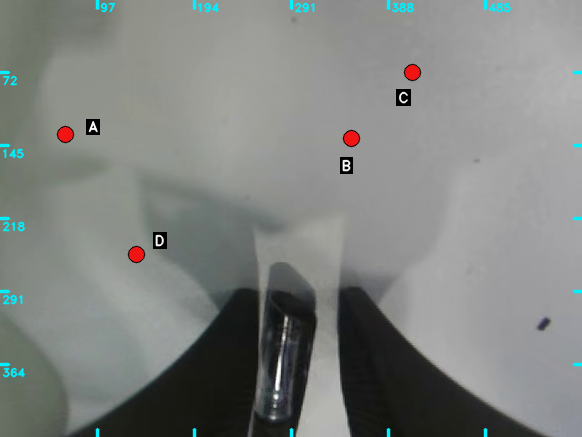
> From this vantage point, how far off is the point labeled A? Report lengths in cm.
10.1 centimetres.
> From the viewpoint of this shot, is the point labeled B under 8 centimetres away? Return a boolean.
False
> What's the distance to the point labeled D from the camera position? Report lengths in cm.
11.3 centimetres.
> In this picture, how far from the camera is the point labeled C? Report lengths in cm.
9.7 centimetres.
